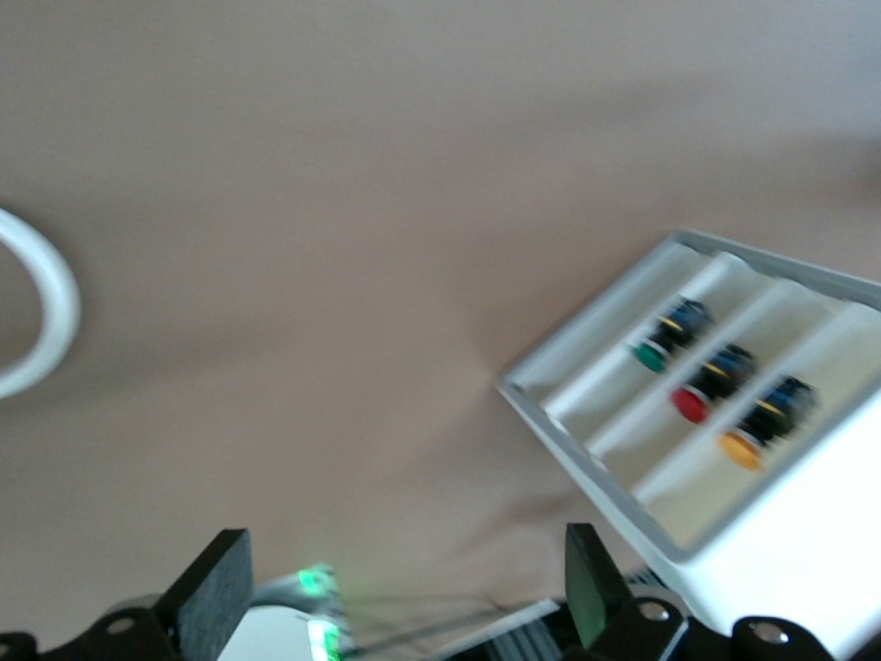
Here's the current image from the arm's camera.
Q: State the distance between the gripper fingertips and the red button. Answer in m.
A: 0.385 m.
